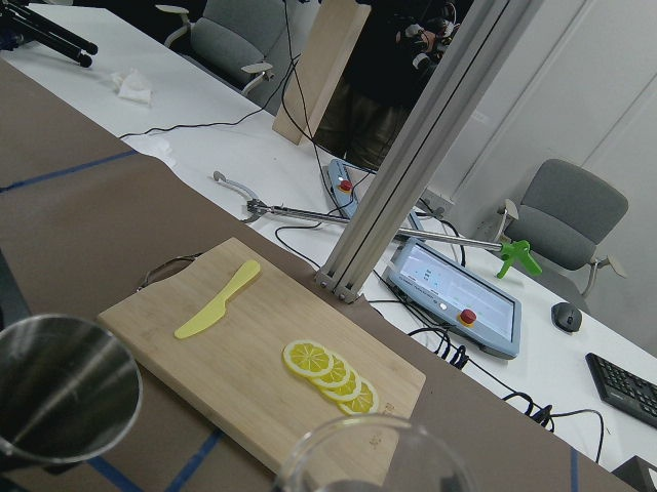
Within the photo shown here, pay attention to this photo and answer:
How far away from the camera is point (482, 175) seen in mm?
2446

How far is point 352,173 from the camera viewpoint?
49.73 inches

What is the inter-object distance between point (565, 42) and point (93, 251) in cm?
221.2

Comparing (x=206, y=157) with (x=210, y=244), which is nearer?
(x=210, y=244)

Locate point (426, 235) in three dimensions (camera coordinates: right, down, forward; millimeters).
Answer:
(222, -21, 1089)

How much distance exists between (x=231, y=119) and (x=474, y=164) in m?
1.54

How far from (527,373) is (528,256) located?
0.34 metres

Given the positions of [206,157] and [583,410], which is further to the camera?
[206,157]

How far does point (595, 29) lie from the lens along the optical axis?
6.672 ft

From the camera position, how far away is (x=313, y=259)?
93.5cm

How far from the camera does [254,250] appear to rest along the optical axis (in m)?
0.67

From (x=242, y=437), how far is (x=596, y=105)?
2.28 metres

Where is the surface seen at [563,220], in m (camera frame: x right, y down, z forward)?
(1.094, -0.110, 2.226)

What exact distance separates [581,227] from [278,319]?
2.05 meters

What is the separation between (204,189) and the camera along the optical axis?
3.153 ft

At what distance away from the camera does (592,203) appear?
2.16 m

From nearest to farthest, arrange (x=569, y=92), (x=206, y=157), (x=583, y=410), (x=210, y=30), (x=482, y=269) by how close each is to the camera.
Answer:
(x=583, y=410)
(x=206, y=157)
(x=482, y=269)
(x=569, y=92)
(x=210, y=30)

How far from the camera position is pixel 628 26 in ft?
6.52

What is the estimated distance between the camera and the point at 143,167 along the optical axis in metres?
0.74

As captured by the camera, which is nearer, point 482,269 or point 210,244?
point 210,244

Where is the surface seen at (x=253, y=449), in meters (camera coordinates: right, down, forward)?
(-0.073, 0.195, 0.450)

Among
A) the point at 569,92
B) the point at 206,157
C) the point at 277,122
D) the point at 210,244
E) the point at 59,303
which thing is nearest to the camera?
the point at 59,303

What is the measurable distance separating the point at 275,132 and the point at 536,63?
57.82 inches
